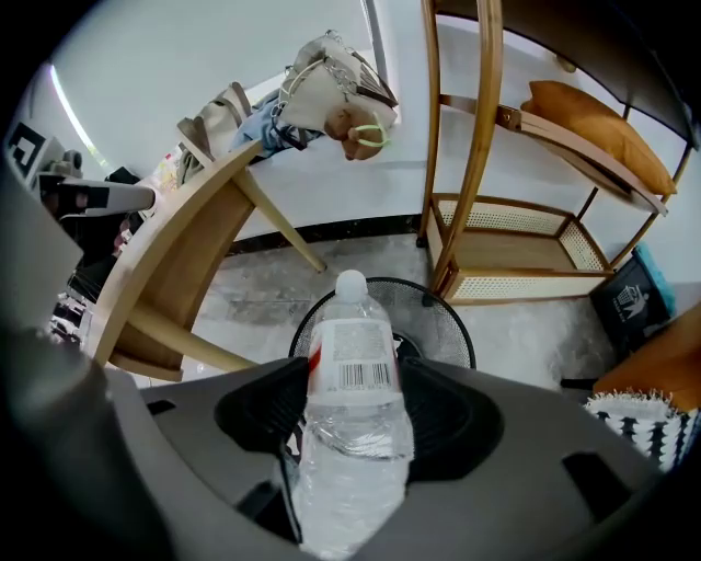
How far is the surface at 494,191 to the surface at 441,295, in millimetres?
398 millimetres
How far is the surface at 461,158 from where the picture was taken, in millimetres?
348 millimetres
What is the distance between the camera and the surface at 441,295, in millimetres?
376 millimetres
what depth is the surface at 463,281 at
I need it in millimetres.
316 millimetres
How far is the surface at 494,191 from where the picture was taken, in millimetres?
398 millimetres
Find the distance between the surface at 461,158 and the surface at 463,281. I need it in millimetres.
346 millimetres
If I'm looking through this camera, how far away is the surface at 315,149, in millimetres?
369 millimetres
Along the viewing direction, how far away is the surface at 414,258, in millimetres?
562 millimetres
